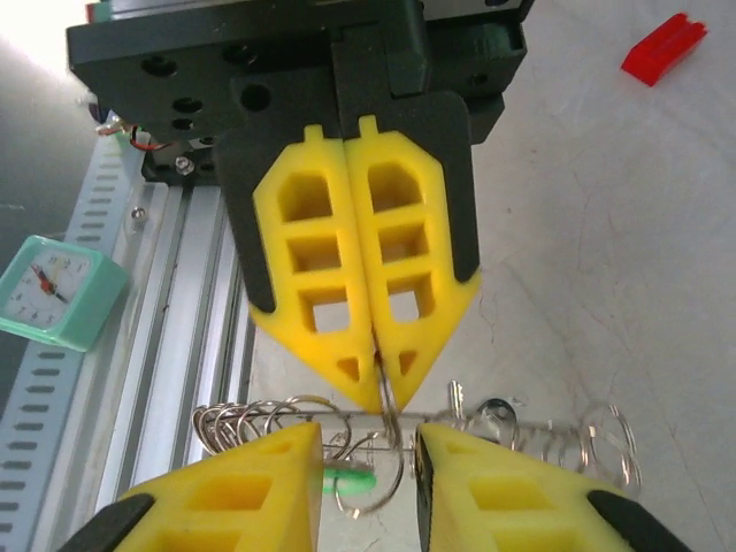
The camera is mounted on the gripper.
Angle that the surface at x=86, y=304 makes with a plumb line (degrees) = 6
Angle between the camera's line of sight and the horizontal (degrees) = 66
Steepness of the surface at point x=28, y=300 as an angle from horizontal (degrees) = 3
